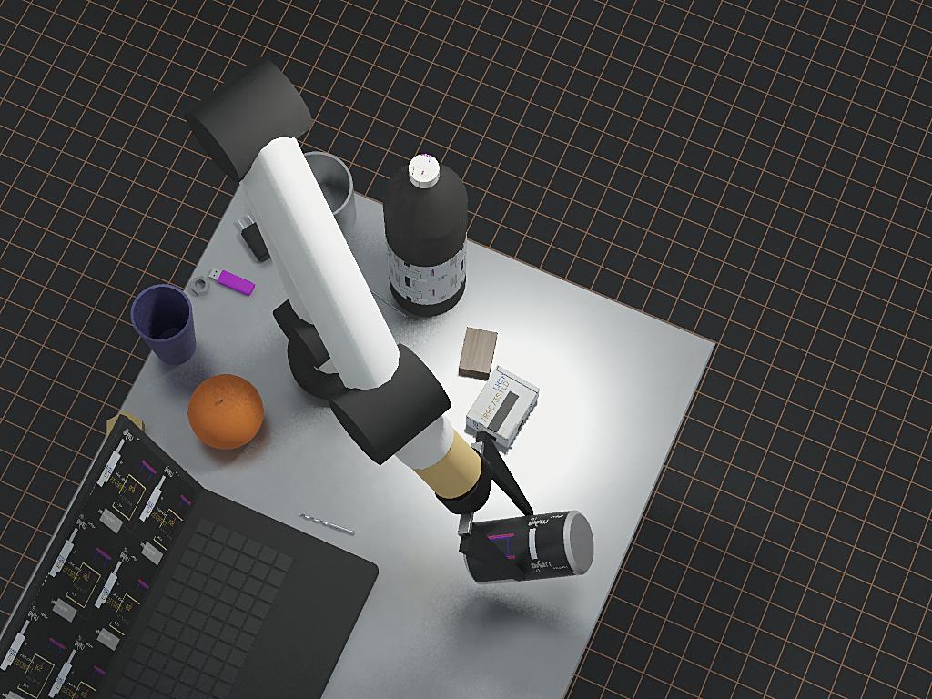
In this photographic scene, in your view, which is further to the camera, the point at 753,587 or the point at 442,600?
the point at 753,587

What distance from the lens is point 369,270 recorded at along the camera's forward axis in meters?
2.129

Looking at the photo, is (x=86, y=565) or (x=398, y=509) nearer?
(x=86, y=565)

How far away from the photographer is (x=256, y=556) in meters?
2.006

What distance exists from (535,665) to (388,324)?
42.2cm

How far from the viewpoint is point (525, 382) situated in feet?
6.731

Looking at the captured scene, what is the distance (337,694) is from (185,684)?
0.162 meters

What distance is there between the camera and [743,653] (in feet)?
8.662

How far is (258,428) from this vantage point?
2028mm

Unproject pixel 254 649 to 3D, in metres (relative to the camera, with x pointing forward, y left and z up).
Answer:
(1.974, 0.226, -0.321)

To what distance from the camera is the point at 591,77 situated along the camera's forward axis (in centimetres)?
293.6

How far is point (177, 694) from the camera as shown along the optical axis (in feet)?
6.419

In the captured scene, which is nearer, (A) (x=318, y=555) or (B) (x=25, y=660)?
(B) (x=25, y=660)

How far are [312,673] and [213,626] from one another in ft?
0.390

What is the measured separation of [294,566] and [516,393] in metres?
0.309

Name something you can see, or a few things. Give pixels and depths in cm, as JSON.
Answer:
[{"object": "can", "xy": [537, 546], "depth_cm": 186.1}, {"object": "nut", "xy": [197, 282], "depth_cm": 211.8}]

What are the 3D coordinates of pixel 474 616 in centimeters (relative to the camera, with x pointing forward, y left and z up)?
(199.9, -0.9, -28.9)

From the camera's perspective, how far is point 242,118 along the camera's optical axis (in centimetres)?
159.7
